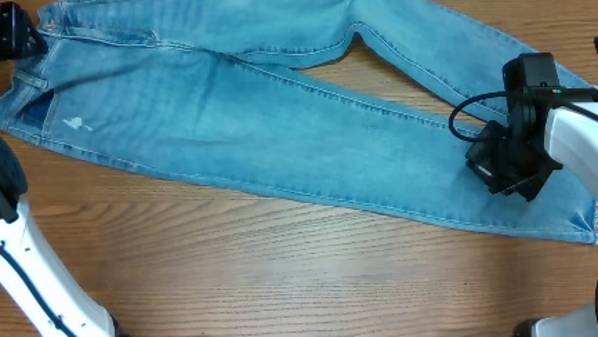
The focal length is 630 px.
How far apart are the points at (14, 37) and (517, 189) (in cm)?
66.7
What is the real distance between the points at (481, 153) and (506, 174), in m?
0.042
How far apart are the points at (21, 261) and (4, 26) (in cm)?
33.6
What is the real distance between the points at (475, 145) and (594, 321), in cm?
31.3
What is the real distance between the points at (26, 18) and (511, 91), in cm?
63.2
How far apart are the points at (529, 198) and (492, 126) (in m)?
0.105
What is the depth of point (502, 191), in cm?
83.4
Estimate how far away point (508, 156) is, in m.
0.770
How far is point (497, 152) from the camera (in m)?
0.797
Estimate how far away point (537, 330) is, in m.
0.673
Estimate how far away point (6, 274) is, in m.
0.602
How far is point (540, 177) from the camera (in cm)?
81.8
